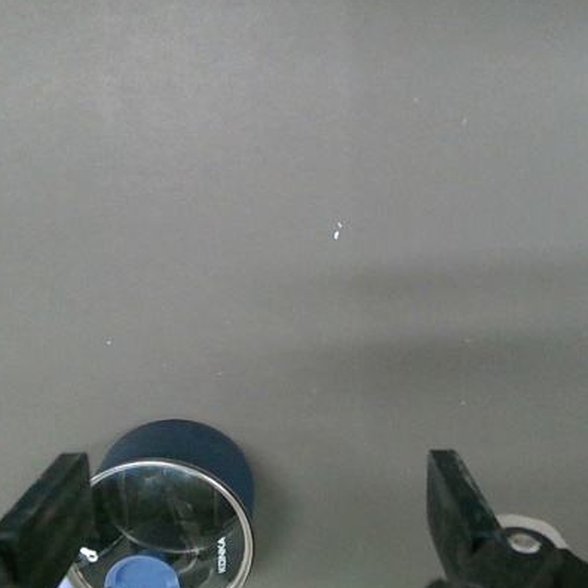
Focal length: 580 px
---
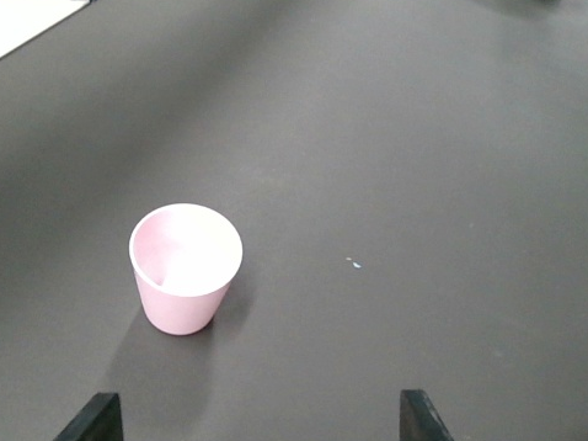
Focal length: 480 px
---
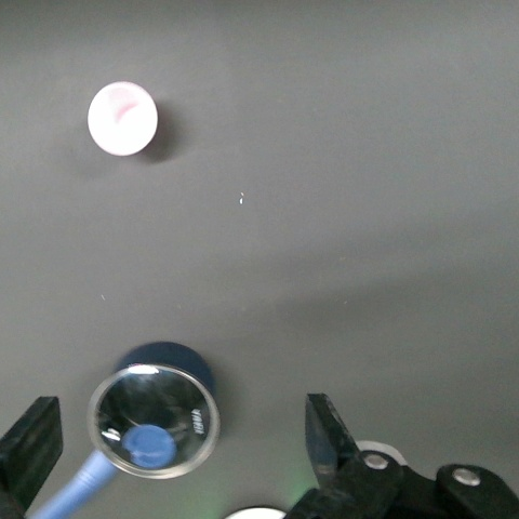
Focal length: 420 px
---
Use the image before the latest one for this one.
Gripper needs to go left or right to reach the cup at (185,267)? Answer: left
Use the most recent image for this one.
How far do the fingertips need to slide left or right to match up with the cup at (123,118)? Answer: 9.1cm to the left
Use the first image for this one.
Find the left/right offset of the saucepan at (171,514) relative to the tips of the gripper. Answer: 10.4cm to the left
